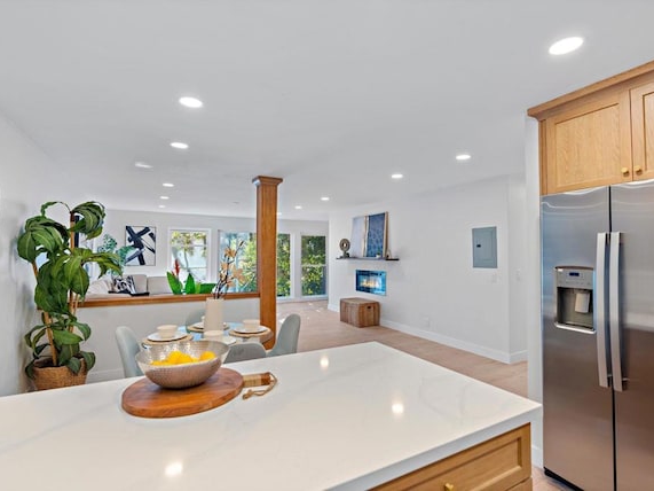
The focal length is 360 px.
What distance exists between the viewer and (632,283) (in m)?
1.84

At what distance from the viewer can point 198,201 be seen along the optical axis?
6660 mm

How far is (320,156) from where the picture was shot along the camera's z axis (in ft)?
11.7

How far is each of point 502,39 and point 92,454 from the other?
2110 mm

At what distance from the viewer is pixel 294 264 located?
9963mm

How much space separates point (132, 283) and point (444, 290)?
6.14 metres

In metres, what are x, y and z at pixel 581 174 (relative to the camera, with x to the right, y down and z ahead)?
(1.51, -0.42, 2.13)

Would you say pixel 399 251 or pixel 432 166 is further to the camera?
pixel 399 251

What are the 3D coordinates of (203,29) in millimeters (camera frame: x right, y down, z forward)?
(-537, -937, 1557)

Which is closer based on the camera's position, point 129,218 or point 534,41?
point 534,41

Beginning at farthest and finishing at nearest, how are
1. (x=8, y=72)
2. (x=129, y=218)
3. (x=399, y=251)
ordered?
1. (x=129, y=218)
2. (x=399, y=251)
3. (x=8, y=72)

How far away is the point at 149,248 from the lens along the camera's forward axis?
27.5ft

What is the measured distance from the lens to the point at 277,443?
92 cm

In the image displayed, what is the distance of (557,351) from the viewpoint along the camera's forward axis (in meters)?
2.19

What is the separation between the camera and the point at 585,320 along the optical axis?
6.84 feet

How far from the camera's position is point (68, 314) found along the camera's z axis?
119 inches

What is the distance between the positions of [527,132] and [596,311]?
1232mm

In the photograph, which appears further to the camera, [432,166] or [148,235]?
[148,235]

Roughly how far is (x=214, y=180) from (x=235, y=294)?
5.21ft

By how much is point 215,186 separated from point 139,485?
15.7ft

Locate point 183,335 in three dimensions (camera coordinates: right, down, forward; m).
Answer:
(-1.13, 0.71, 2.83)

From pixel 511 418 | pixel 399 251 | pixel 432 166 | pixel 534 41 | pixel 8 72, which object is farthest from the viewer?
pixel 399 251

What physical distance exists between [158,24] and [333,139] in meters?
1.69
